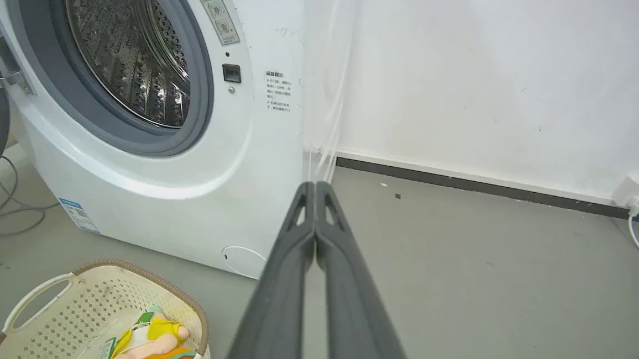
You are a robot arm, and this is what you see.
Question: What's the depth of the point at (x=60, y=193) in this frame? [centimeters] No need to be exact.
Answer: Depth: 59 cm.

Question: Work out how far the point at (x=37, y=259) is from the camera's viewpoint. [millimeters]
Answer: Its depth is about 637 mm.

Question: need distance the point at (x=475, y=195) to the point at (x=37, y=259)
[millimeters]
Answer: About 1271 mm apart.

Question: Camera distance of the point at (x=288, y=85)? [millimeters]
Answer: It's about 309 mm away.

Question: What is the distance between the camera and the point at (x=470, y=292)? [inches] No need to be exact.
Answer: Roughly 26 in.

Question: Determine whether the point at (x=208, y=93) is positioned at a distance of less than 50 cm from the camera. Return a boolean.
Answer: true

